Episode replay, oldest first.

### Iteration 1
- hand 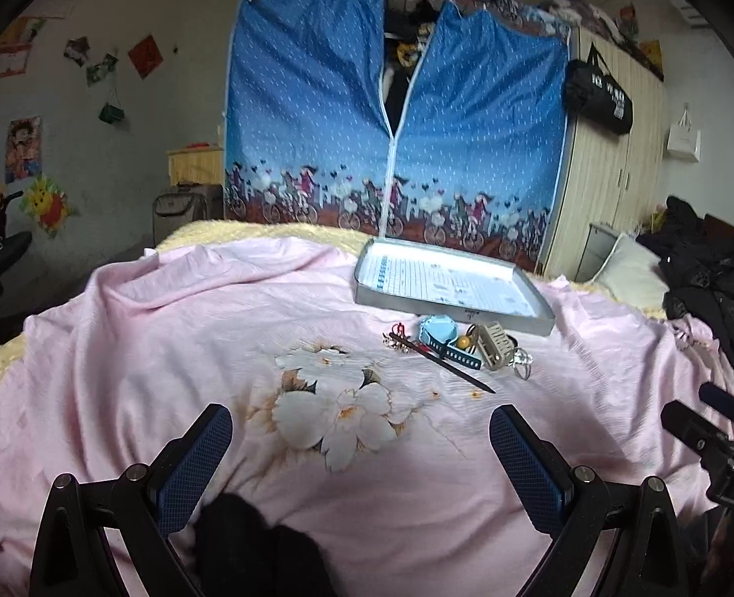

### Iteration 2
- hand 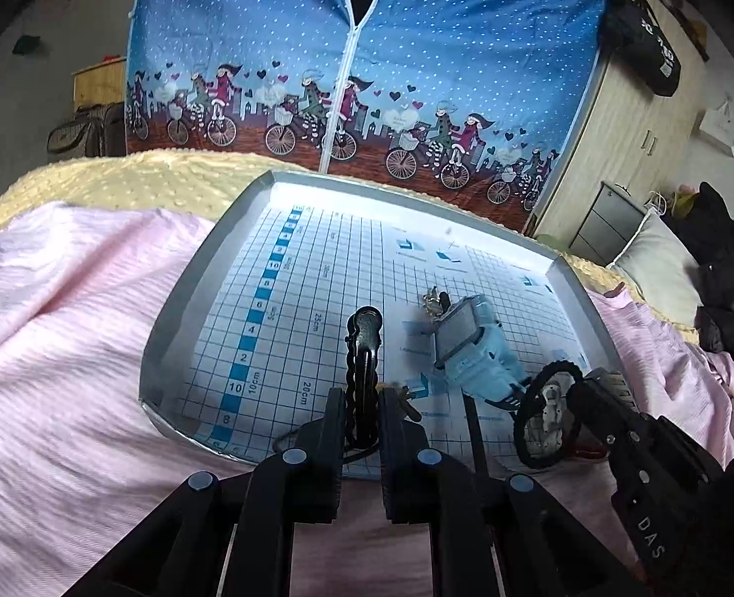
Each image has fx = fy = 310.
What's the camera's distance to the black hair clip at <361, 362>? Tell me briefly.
It's 118 millimetres away.
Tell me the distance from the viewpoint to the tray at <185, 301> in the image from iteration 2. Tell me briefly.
151 millimetres or so.
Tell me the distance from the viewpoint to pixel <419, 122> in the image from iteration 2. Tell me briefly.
Its depth is about 758 millimetres.
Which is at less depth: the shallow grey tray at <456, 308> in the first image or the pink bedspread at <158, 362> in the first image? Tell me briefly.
The pink bedspread is in front.
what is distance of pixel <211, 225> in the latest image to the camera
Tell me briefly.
Pixel <211, 225> in the latest image sits about 219 millimetres away.
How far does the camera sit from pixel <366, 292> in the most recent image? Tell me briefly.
Somewhere near 221 millimetres.
